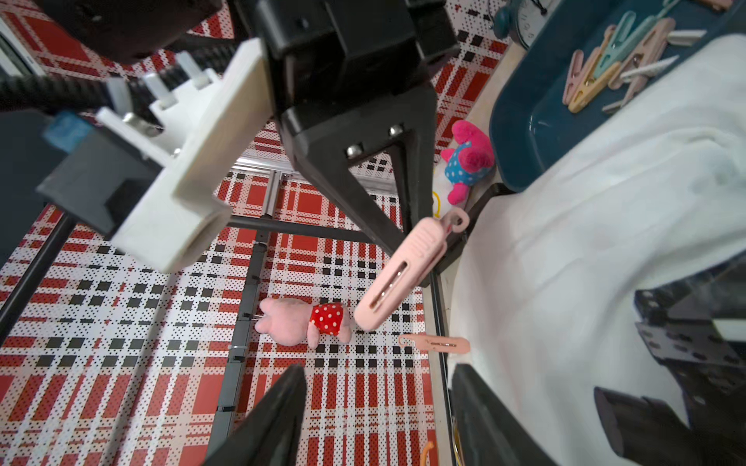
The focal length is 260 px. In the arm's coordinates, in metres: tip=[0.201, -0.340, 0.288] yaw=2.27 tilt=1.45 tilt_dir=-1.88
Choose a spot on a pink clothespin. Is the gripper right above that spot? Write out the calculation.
Pink clothespin: pixel (420, 251)
Spot straight below the gripper: (672, 380)
Gap right in the image ≈ 0.010 m (measured parallel to the ground, though from here the point appears left of the landing spot)
Gap up in the image ≈ 0.045 m
Image right, in the arm's axes = (cos(yaw), sin(yaw)) = (cos(2.27), sin(2.27)) = (-0.644, 0.765)
Image up, in the arm's axes = (-sin(yaw), cos(yaw)) = (-0.765, -0.644)
Move = gap right × image right + gap up × image up = 0.010 × (-0.644, 0.765) + 0.045 × (-0.765, -0.644) = (-0.041, -0.021) m
Goal = tip + move = (0.201, -0.340) + (-0.041, -0.021) = (0.160, -0.361) m
Distance to move = √((-0.041)² + (-0.021)²) = 0.046 m
Lined up (within 0.02 m)? 0.046 ≥ 0.02, so no
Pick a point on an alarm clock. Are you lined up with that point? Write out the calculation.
Alarm clock: pixel (519, 20)
Spot straight below the gripper: (672, 380)
Gap right in the image ≈ -0.015 m
Gap up in the image ≈ 0.401 m
Image right, in the arm's axes = (cos(yaw), sin(yaw)) = (cos(2.27), sin(2.27)) = (-0.644, 0.765)
Image up, in the arm's axes = (-sin(yaw), cos(yaw)) = (-0.765, -0.644)
Move = gap right × image right + gap up × image up = -0.015 × (-0.644, 0.765) + 0.401 × (-0.765, -0.644) = (-0.297, -0.270) m
Goal = tip + move = (0.201, -0.340) + (-0.297, -0.270) = (-0.096, -0.610) m
Distance to move = √((-0.297)² + (-0.270)²) = 0.401 m
Lined up (within 0.02 m)? 0.401 ≥ 0.02, so no
